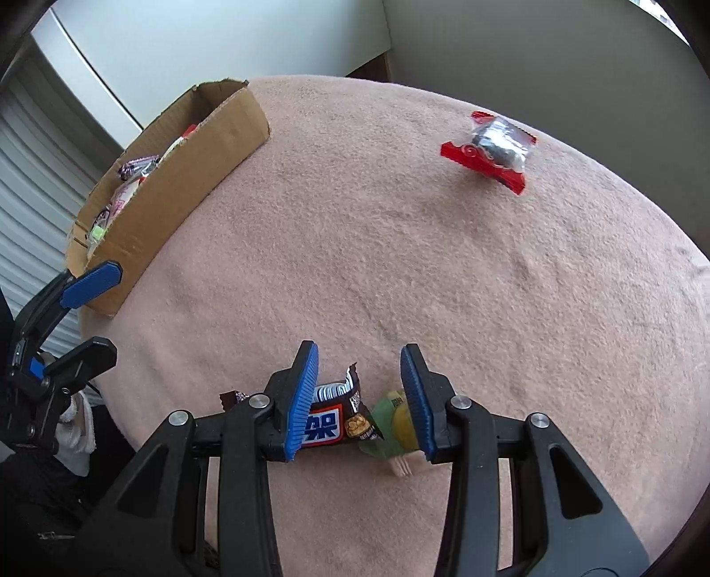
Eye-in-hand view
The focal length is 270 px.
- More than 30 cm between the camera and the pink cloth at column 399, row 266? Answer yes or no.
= no
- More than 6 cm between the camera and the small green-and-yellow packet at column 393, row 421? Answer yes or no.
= yes
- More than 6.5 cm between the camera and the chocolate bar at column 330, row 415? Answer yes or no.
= yes
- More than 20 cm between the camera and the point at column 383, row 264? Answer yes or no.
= no
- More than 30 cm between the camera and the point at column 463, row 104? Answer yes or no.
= no
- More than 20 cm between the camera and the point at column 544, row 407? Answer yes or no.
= no
